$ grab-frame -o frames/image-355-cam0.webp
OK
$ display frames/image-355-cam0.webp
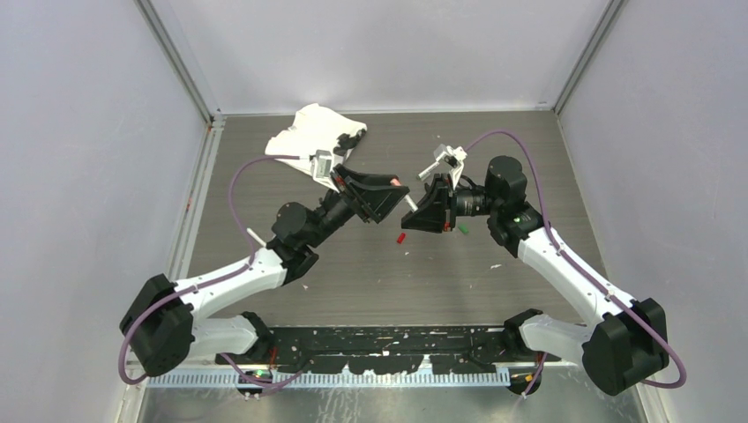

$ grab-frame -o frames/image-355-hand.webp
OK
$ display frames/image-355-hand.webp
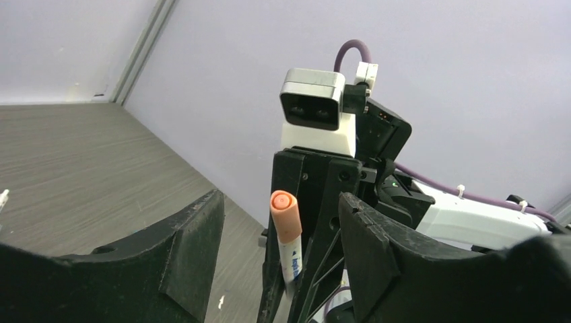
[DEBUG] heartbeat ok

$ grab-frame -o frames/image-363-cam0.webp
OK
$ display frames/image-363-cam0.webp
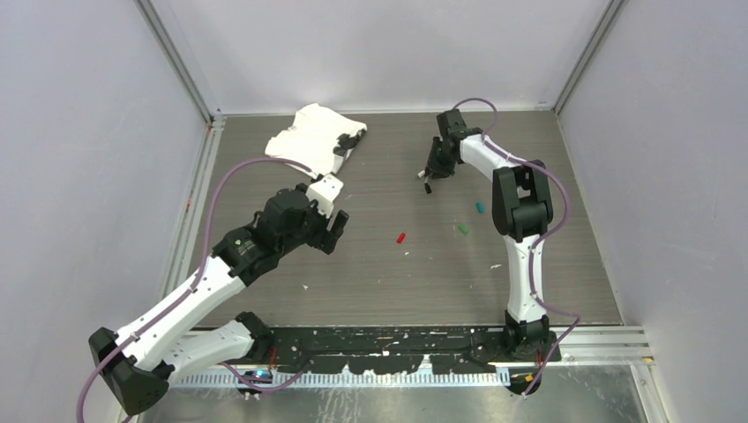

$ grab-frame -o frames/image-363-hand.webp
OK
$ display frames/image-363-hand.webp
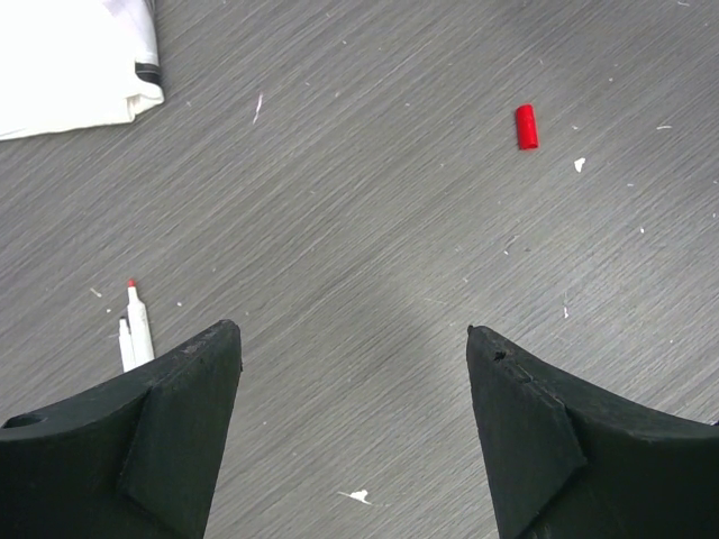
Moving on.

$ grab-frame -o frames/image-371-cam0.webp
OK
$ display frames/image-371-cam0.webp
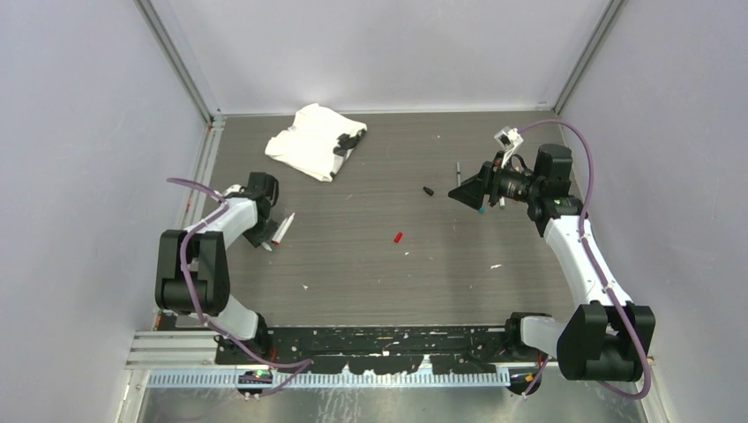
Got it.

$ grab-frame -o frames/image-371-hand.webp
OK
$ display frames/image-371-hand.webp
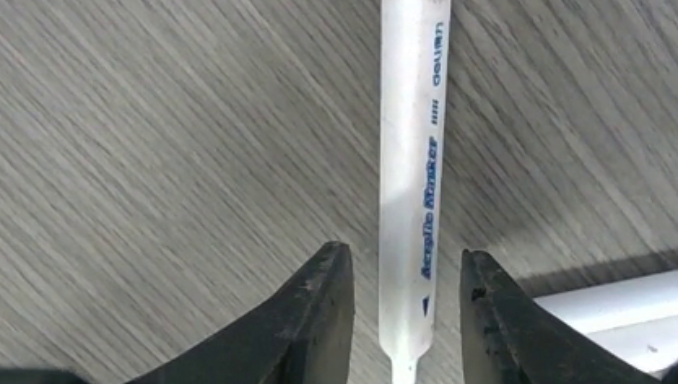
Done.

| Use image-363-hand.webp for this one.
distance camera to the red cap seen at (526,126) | 0.343 meters. |
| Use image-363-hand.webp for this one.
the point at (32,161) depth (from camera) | 0.384 meters. |
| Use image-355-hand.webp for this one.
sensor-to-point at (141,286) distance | 0.065 meters. |
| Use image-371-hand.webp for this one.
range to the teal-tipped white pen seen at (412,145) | 0.139 meters. |
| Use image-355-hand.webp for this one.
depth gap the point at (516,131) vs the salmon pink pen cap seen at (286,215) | 0.475 meters. |
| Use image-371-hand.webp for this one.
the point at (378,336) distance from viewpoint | 0.169 meters. |
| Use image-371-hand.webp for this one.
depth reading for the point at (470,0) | 0.135 meters. |
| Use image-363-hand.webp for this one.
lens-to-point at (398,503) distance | 0.329 meters. |
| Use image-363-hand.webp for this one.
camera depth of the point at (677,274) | 0.329 meters. |
